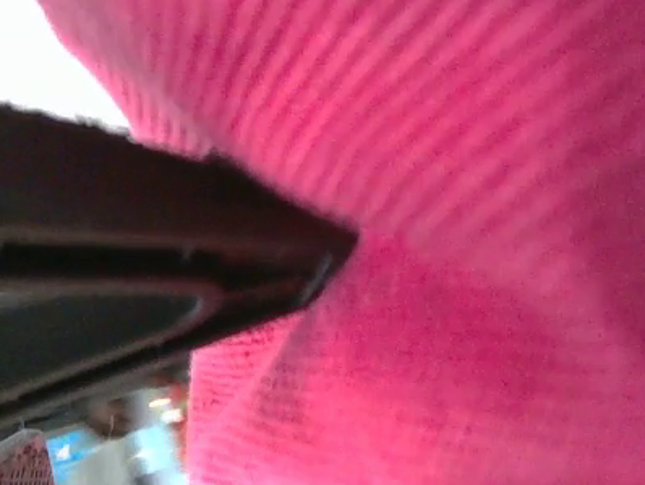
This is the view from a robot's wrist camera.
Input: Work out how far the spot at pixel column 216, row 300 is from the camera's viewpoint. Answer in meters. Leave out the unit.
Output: 0.059
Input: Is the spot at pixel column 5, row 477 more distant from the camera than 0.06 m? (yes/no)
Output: yes
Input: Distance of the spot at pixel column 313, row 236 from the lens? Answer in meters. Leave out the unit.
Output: 0.061
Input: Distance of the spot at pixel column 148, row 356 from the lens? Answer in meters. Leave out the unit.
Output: 0.066
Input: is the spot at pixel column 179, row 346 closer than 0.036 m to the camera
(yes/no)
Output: no
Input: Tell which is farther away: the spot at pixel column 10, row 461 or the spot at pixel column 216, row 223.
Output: spot at pixel column 10, row 461
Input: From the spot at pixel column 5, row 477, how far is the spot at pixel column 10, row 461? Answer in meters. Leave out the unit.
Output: 0.002
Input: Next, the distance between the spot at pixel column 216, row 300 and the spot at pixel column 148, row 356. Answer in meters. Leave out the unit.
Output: 0.012
